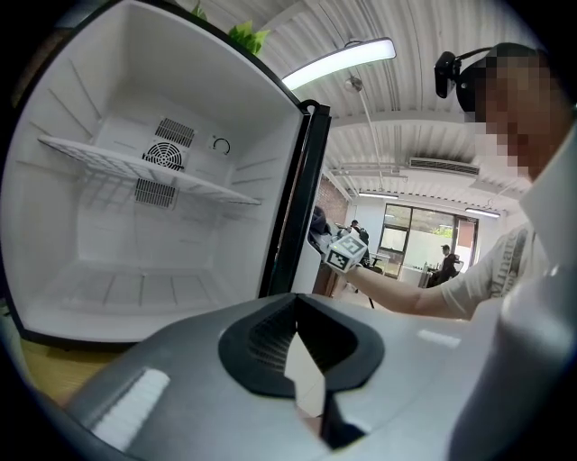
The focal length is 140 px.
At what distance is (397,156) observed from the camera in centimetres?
223.1

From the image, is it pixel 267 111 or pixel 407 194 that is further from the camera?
pixel 407 194

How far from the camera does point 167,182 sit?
19.9 cm

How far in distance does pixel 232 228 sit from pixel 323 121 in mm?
298

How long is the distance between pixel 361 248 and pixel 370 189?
4.671 m

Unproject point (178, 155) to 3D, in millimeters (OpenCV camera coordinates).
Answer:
(-257, -165, 236)

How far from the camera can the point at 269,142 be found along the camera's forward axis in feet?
0.880

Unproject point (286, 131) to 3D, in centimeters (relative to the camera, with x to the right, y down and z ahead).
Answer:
(-1.0, -19.6, 24.1)

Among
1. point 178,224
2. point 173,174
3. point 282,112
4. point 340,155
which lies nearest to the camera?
point 173,174

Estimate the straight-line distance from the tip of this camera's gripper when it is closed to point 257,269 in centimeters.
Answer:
14.8

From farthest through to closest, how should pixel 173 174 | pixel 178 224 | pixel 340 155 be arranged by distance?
pixel 340 155 > pixel 178 224 > pixel 173 174

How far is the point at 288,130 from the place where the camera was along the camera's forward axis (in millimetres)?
239

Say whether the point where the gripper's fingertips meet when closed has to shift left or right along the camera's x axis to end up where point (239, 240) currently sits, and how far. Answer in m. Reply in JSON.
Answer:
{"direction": "left", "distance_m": 0.117}

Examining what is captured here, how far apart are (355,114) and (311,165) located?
2.468 meters

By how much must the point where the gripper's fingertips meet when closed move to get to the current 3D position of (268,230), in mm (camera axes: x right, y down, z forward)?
(-48, -49, 124)

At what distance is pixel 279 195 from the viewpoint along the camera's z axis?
0.235 m

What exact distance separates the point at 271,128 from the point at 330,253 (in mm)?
331

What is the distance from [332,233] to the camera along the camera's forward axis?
1.240 feet

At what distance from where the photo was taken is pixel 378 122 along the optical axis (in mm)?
1496

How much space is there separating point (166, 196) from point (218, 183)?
136 millimetres

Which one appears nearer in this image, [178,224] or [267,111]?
[267,111]

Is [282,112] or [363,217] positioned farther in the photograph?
[363,217]

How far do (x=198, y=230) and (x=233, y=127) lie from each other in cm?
28.2

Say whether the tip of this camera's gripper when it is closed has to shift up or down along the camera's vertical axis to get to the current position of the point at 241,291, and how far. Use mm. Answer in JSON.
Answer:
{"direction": "down", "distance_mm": 80}

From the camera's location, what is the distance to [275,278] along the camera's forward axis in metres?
0.232

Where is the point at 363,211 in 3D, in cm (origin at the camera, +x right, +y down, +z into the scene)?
(240.4, -54.7, 418.7)

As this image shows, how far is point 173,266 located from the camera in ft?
0.892
